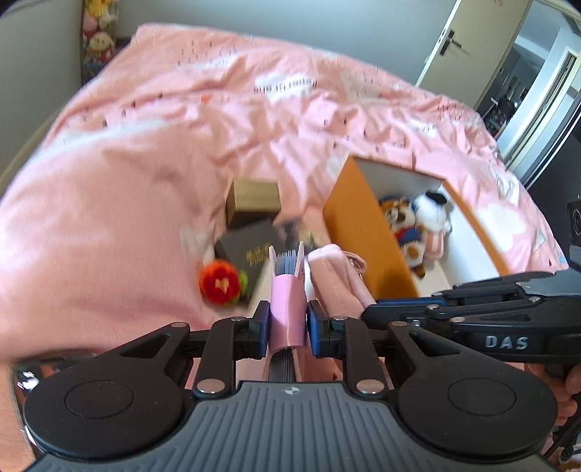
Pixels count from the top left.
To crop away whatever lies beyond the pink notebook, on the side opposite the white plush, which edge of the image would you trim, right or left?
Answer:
Left.
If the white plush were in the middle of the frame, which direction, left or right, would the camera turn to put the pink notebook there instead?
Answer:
Left.
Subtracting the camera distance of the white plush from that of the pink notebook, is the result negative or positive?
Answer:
Negative.
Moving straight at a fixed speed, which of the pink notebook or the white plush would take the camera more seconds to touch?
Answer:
The white plush.
